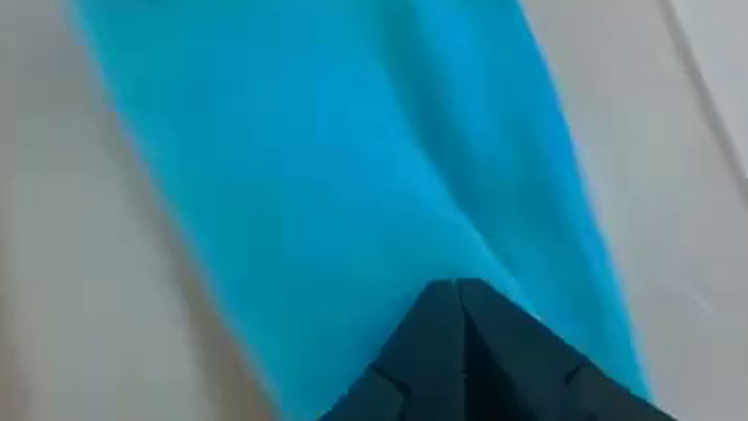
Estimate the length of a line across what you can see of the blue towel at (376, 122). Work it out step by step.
Real size ≈ 8.8 cm
Edge pixels: (177, 214), (535, 49)
Size in the image = √((535 − 177)² + (214 − 49)²) = 394 px
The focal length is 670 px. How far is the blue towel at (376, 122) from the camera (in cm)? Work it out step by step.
Depth = focal length × real size / size in the image = 670 × 8.8 / 394 = 15.0 cm
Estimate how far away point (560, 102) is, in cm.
15.9
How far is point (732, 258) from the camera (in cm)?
15.3
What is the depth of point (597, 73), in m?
0.16
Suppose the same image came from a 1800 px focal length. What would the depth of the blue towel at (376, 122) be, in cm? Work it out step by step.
Depth = focal length × real size / size in the image = 1800 × 8.8 / 394 = 40.2 cm
